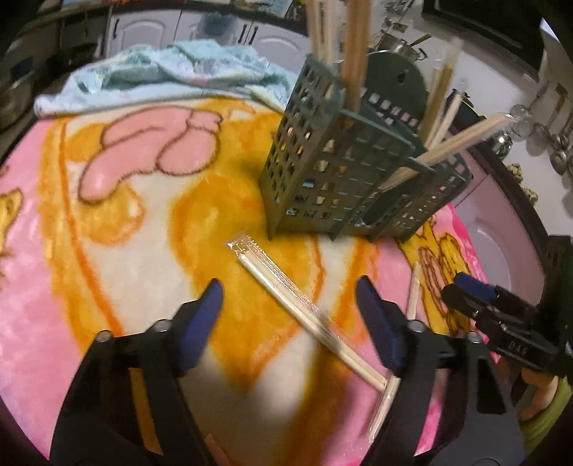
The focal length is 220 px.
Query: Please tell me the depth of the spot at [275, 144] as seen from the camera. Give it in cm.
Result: 17.0 cm from the camera.
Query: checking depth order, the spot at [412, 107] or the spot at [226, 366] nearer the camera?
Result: The nearer one is the spot at [226, 366].
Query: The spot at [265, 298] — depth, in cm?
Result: 13.7 cm, roughly.
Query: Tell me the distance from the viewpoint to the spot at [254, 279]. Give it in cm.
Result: Roughly 14.2 cm from the viewpoint.
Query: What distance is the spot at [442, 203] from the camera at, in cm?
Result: 18.6 cm or so.
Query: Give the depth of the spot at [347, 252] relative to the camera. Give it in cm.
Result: Somewhere near 18.9 cm.
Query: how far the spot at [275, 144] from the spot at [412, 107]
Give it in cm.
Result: Best guess: 14.0 cm.
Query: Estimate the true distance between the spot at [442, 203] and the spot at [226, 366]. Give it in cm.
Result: Around 23.6 cm, point to point.
